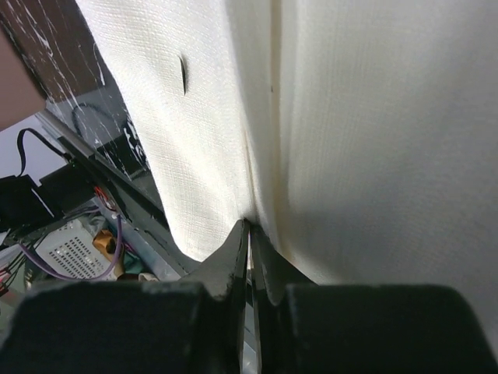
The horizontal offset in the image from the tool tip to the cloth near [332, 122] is 23mm right.
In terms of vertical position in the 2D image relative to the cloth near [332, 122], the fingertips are further down.
